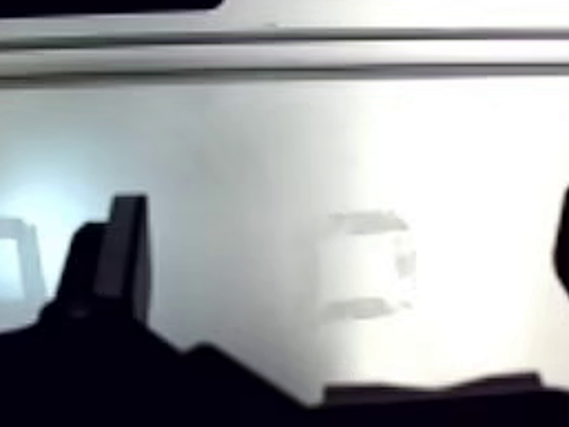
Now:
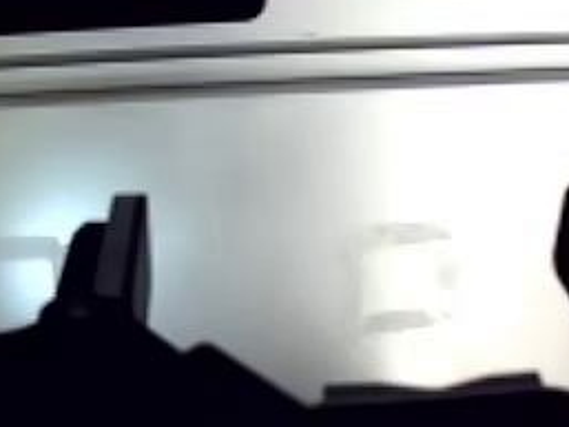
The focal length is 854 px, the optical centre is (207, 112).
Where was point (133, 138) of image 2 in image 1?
[98, 123]
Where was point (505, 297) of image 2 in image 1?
[467, 290]
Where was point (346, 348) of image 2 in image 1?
[303, 335]
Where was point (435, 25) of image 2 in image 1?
[397, 18]
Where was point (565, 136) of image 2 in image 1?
[534, 131]
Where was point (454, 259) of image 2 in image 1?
[415, 251]
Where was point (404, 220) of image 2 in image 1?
[364, 210]
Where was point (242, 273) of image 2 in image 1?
[204, 258]
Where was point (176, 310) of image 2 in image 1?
hidden
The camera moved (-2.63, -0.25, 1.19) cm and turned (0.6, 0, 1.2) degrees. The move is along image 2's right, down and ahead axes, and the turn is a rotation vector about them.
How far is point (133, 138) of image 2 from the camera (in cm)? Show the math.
In image 1: (98, 123)
Lens distortion: small
Without the rotation = (98, 123) rotated by (-0.6, 0, -1.2) degrees = (98, 134)
Shift in x = 98 - 133 = -35 px
Pixels from centre = 98 - 207 = -109 px
Depth = (focal length * move right - pixels from centre * move ahead) / shift = (854 * (-2.63) - (-109) * 1.19) / (-35) = (-2246.02 - (-129.71)) / (-35) = -2116.31 / (-35) = 60.5 cm
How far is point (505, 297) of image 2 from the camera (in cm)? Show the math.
In image 1: (467, 290)
Lens distortion: too large to triangulate
Estimated depth: about 64.9 cm
